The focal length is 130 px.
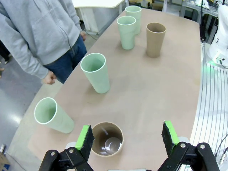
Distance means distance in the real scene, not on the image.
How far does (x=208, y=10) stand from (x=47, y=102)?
6.940ft

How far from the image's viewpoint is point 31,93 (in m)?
1.70

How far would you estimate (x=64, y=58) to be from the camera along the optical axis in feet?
2.48

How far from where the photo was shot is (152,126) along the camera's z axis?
0.44 meters

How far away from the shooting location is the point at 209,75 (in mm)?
680

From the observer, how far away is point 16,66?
212.3cm

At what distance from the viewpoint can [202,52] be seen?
789 mm

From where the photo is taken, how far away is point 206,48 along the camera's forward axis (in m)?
0.79

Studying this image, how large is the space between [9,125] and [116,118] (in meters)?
1.94

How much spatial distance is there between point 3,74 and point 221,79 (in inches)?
137.21

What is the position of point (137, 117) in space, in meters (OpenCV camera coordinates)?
(0.085, 0.110, 0.470)

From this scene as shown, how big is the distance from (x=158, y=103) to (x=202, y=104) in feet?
1.10

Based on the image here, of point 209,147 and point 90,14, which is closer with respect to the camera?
point 209,147

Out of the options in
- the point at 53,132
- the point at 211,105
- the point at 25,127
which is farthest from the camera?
the point at 25,127

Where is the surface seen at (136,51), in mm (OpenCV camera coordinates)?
(117, -190, 648)

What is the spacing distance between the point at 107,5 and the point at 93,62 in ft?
2.82

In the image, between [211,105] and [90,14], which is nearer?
[211,105]

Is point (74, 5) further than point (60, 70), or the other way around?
point (74, 5)

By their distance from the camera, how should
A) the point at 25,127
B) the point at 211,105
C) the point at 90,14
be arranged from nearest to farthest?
the point at 211,105
the point at 25,127
the point at 90,14

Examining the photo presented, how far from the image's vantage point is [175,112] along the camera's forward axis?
458 mm

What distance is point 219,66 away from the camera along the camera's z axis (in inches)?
27.29

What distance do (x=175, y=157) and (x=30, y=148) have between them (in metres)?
0.59

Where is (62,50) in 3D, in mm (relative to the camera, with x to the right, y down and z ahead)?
(-300, -212, 681)
